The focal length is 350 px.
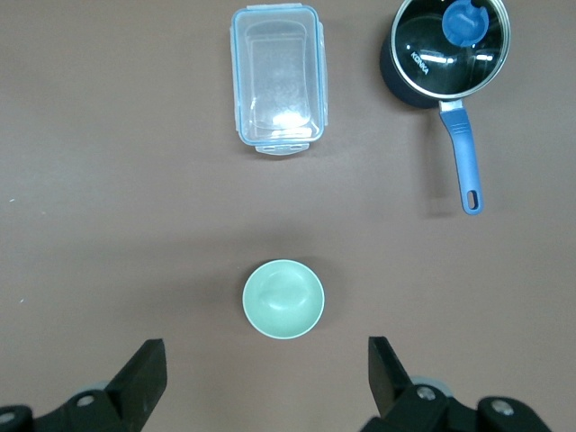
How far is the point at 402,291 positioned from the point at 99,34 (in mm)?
680

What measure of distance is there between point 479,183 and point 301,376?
1.452ft

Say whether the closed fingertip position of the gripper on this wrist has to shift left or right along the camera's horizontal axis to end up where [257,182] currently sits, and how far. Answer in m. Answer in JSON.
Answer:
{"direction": "left", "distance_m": 0.045}

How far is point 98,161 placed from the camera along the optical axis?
600 millimetres

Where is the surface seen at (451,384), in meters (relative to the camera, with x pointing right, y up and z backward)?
(0.290, -0.301, -0.621)

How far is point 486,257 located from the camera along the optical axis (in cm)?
60.2

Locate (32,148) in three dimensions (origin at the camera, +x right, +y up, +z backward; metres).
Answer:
(-0.448, 0.119, -0.600)

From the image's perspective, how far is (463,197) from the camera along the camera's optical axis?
1.706 feet

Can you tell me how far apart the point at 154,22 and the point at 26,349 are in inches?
24.63

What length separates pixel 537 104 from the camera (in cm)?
57.9

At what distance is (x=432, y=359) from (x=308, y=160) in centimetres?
41.7

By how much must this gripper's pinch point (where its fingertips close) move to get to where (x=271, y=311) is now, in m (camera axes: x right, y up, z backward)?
(-0.022, -0.104, -0.441)

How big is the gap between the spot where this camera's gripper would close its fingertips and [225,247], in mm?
458

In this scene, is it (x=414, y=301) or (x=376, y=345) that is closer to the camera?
(x=376, y=345)

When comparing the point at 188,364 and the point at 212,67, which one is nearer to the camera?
the point at 212,67

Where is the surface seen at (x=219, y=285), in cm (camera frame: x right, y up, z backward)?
(-12.6, -12.1, -61.6)

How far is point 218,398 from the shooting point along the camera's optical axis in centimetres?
63.1

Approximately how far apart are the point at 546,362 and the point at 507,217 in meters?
0.272

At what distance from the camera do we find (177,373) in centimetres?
62.9

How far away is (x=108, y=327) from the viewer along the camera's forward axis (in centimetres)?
62.5

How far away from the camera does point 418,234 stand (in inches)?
23.69

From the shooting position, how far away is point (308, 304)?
598 mm

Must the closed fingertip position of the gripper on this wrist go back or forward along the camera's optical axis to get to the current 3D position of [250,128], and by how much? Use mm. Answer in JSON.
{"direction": "forward", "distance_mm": 373}

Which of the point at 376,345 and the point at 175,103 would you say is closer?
the point at 376,345

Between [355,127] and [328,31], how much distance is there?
0.165 metres
